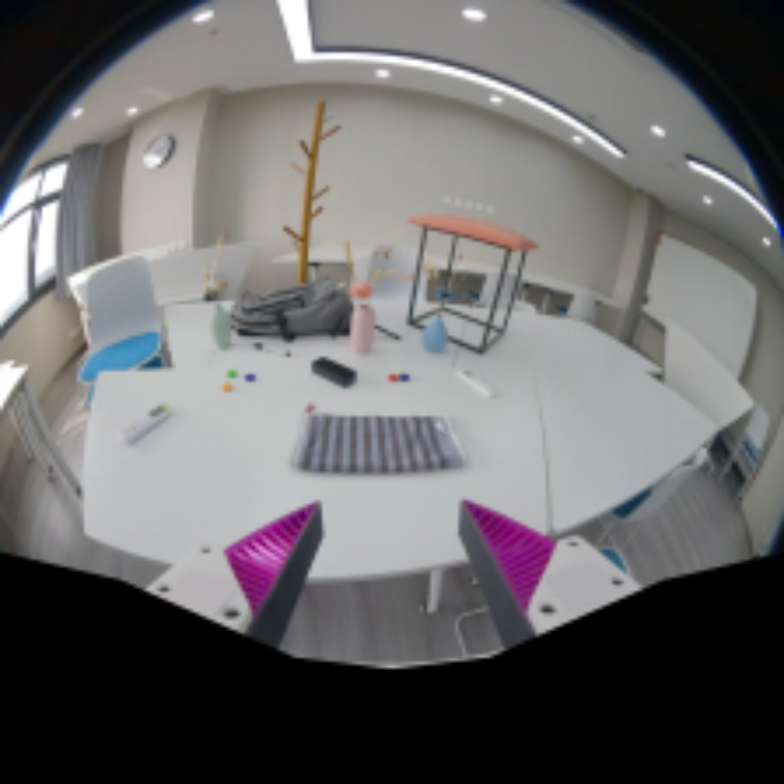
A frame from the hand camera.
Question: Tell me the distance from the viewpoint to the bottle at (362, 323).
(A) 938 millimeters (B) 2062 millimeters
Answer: A

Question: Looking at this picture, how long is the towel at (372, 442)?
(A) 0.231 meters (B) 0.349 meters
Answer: B

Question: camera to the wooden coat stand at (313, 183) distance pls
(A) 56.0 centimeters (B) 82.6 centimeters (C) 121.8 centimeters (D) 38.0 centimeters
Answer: C

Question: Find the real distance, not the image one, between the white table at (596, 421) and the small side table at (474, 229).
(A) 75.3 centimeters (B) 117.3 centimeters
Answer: A

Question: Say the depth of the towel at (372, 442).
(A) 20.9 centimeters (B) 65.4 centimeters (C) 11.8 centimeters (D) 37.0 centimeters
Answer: B

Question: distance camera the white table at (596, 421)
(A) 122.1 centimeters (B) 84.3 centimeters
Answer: B

